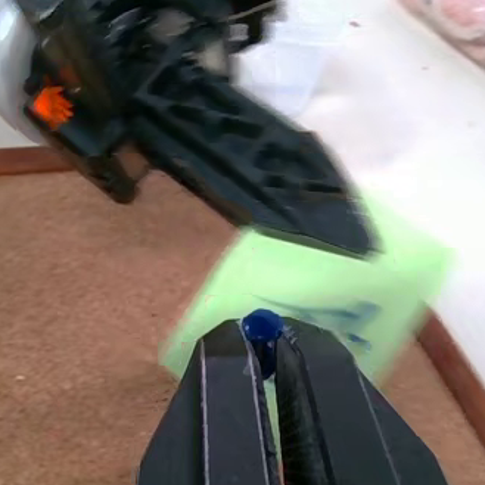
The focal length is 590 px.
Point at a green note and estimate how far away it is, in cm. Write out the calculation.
Location: (370, 299)
Opposite edges: (226, 254), (390, 365)
Size in pixels = sqrt((390 - 226)^2 + (365 - 254)^2) = 198 px
Actual size ≈ 5.3 cm
Depth = focal length * actual size / size in pixels = 590 * 5.3 / 198 = 15.8 cm
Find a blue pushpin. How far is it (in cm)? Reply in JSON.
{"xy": [261, 325], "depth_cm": 10.1}
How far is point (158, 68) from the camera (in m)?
0.159
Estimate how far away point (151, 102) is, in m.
0.157
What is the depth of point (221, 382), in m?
0.078
